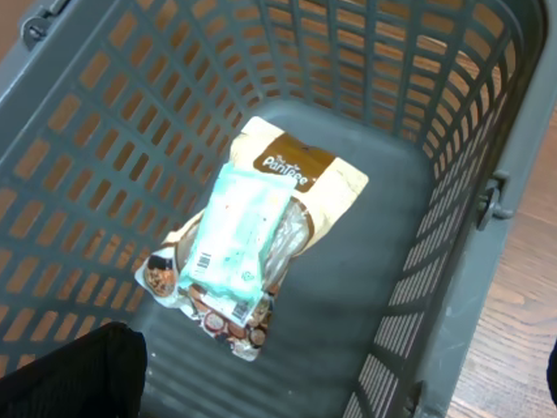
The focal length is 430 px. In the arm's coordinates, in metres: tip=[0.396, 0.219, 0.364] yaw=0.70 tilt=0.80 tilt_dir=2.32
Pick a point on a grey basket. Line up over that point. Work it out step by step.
Grey basket: at (399, 59)
Spot straight below the gripper: (355, 350)
Gap right in the picture ≈ 0.039 m
Gap up in the picture ≈ 0.233 m
Picture right, in the arm's axes = (cos(yaw), sin(yaw)) = (cos(0.70), sin(0.70)) = (0.765, 0.644)
Picture up, in the arm's axes = (-sin(yaw), cos(yaw)) = (-0.644, 0.765)
Move = gap right × picture right + gap up × picture up = 0.039 × (0.765, 0.644) + 0.233 × (-0.644, 0.765) = (-0.120, 0.203) m
Goal = tip + move = (0.396, 0.219) + (-0.120, 0.203) = (0.276, 0.422) m
Length of the move = √((-0.120)² + 0.203²) = 0.236 m
Already lined up (within 0.02 m)? 0.236 ≥ 0.02, so no
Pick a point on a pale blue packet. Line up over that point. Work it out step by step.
Pale blue packet: at (252, 192)
Spot straight below the gripper: (355, 350)
Gap right in the picture ≈ -0.101 m
Gap up in the picture ≈ 0.145 m
Picture right, in the arm's axes = (cos(yaw), sin(yaw)) = (cos(0.70), sin(0.70)) = (0.765, 0.644)
Picture up, in the arm's axes = (-sin(yaw), cos(yaw)) = (-0.644, 0.765)
Move = gap right × picture right + gap up × picture up = -0.101 × (0.765, 0.644) + 0.145 × (-0.644, 0.765) = (-0.171, 0.046) m
Goal = tip + move = (0.396, 0.219) + (-0.171, 0.046) = (0.225, 0.265) m
Length of the move = √((-0.171)² + 0.046²) = 0.177 m
Already lined up (within 0.02 m)? 0.177 ≥ 0.02, so no
